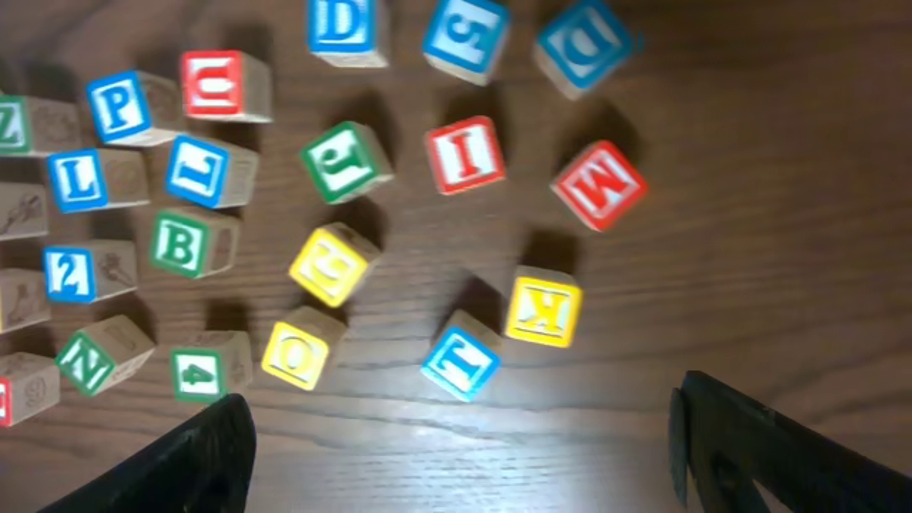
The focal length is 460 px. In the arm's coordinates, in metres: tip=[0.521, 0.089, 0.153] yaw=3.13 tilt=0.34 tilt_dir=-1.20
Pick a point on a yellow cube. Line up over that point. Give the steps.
Yellow cube: pixel (546, 301)
Where the gripper would land: (491, 286)
Offset right in the image ≈ 0.027 m
Offset up in the image ≈ -0.001 m
Image right, in the arm's axes = (cos(yaw), sin(yaw)) = (cos(3.13), sin(3.13)) = (-1.000, 0.012)
Image up, in the arm's axes = (-sin(yaw), cos(yaw)) = (-0.012, -1.000)
Move = offset right · image right + offset up · image up = 0.027 · (-1.000, 0.012) + (-0.001) · (-0.012, -1.000) = (-0.027, 0.001) m
New position = tip + move = (0.521, 0.089) + (-0.027, 0.001) = (0.494, 0.090) m
Length of the move = √((-0.027)² + 0.001²) = 0.027 m
Already lined up (within 0.02 m)? 0.027 ≥ 0.02, so no
